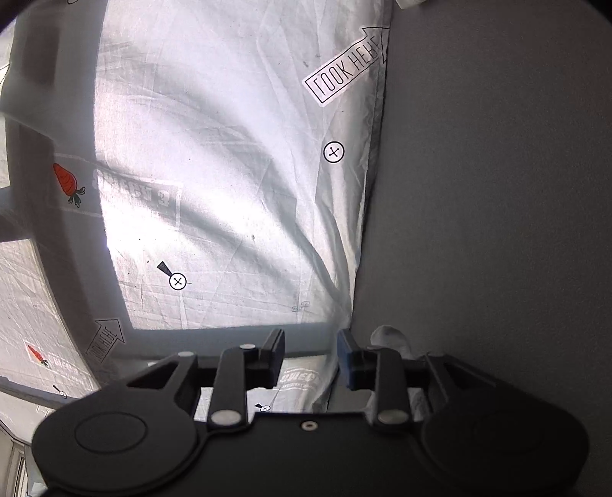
Query: How far is the spot at (287, 278) from me, looking through this camera?
Result: 0.419 metres
Query: how far away is the spot at (232, 325) from the camera in this shot
Result: 0.443 metres
Query: How far does the camera sit from the spot at (368, 89)?
Result: 0.298 metres
Query: Now find how far the spot at (368, 89) is from the spot at (232, 325).
Result: 0.399 metres
Query: More than 0.05 metres between the camera and the spot at (539, 354)? Write 1 for yes and 0 for no.
Result: 1
Query: Say which is more distant from the camera: the spot at (264, 97) or the spot at (419, 127).
Result: the spot at (264, 97)
